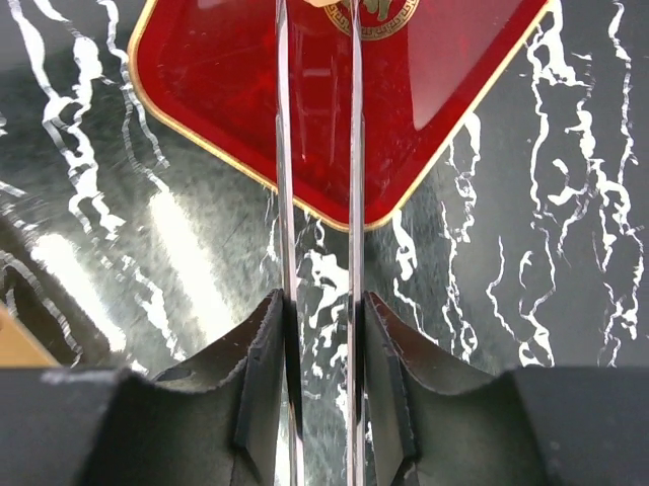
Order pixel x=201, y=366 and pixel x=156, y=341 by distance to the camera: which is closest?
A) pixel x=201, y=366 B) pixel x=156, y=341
A
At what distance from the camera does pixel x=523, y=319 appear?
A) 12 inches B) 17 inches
A
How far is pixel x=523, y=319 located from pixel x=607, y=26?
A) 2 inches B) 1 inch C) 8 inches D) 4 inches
C
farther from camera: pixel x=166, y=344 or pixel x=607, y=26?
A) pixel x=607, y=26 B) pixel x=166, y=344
B
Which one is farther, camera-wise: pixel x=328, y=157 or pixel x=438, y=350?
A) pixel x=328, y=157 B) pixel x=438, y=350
A
